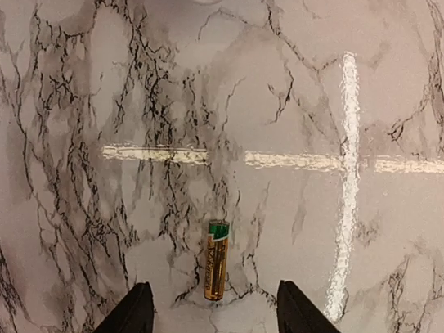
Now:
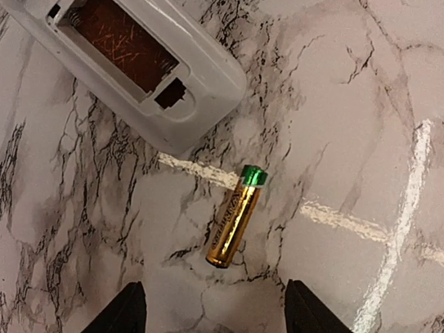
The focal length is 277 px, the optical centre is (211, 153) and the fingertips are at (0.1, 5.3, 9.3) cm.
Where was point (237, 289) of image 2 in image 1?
[234, 306]
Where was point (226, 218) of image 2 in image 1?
[210, 266]
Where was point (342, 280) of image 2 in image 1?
[308, 275]
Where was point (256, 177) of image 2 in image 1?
[222, 231]
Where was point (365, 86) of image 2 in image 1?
[291, 119]
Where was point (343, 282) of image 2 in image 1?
[310, 276]
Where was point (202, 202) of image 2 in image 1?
[184, 255]
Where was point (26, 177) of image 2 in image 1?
[23, 273]
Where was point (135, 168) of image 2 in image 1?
[119, 244]
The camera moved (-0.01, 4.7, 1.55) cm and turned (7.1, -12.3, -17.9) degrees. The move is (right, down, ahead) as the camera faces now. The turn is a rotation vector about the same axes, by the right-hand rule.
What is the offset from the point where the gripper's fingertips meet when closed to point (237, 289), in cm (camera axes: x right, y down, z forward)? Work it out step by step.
Match in image 1: (234, 306)
Lens distortion: too large to triangulate
Estimated depth ≈ 10.7 cm
Right of the camera ≈ 1.1 cm
Down from the camera ≈ 5.7 cm
From the fingertips = (right, down, depth) - fingertips = (1.1, 5.7, 10.7) - (0.1, 5.3, 9.3) = (1.0, 0.4, 1.4) cm
Between the fingers? maybe
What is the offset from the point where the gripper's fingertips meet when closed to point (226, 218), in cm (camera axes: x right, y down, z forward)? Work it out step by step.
Match in image 1: (210, 266)
Lens distortion: small
Without the rotation = (210, 266) rotated by (-7.1, 12.3, 17.9) degrees = (228, 312)
Shift in y = 312 - 218 = 94 px
Pixels from centre = 312 - 153 = 159 px
Depth = (focal length × move down - pixels from centre × move ahead) / shift = (277 × 4.7 - 159 × 1.55) / 94 = (1301.9 - 246.45) / 94 = 1055.45 / 94 = 11.2 cm
Right of the camera = (x - centre x) × depth / focal length = (226 - 211) × 11.2 / 277 = 0.6 cm
Down from the camera = (y - centre y) × depth / focal length = (218 - 153) × 11.2 / 277 = 2.6 cm
From the fingertips = (right, down, depth) - fingertips = (0.6, 2.6, 11.2) - (0.1, 5.3, 9.3) = (0.5, -2.7, 1.9) cm
Between the fingers? no
